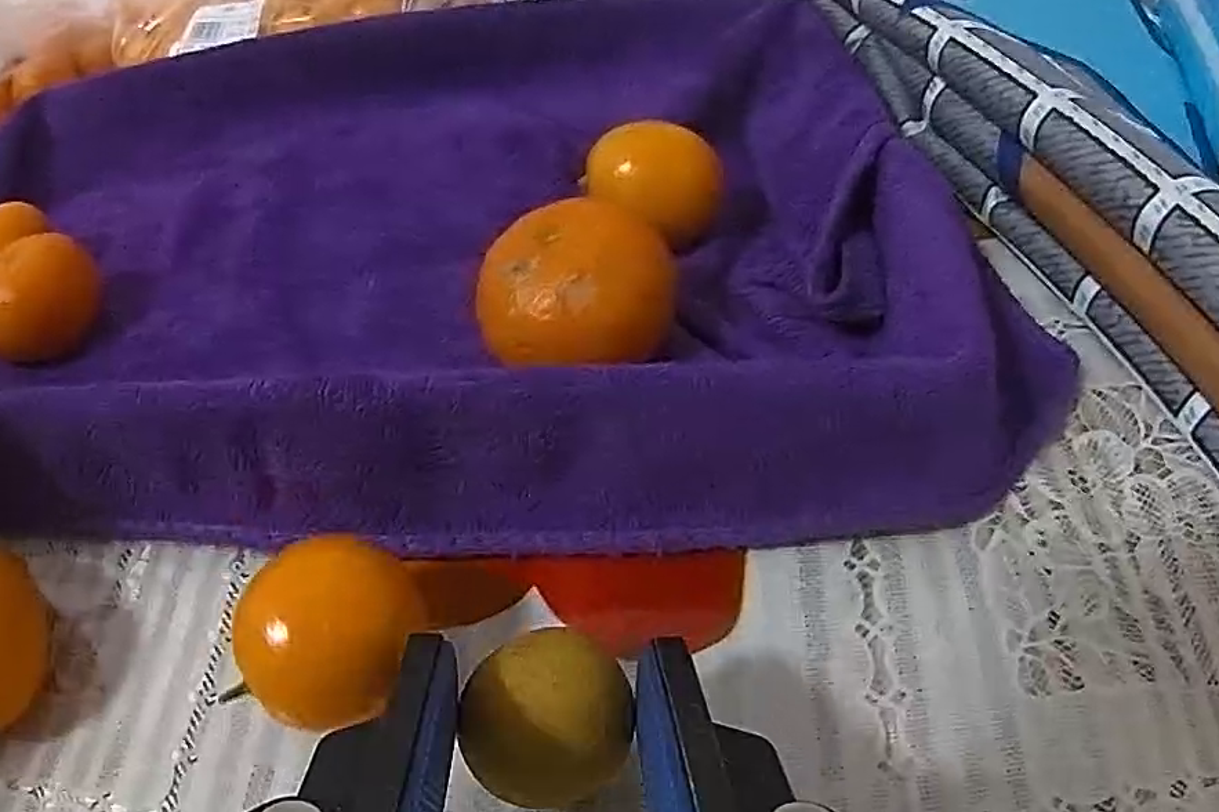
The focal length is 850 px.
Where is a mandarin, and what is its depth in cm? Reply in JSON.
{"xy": [572, 287], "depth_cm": 16.2}
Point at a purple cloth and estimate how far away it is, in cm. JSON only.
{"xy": [289, 213], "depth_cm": 25.3}
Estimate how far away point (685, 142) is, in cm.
19.8
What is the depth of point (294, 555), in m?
0.134
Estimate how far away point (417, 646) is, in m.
0.114
